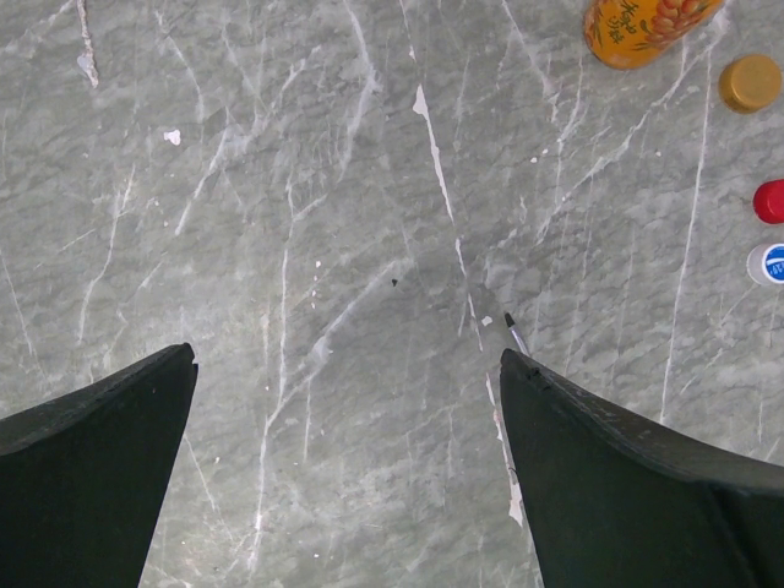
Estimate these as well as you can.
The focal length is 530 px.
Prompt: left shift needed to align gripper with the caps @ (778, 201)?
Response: No

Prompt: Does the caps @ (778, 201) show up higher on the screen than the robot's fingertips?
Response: Yes.

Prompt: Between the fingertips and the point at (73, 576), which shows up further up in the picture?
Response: The fingertips.

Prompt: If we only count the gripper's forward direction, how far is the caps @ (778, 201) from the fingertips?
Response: Roughly 21.5 cm.

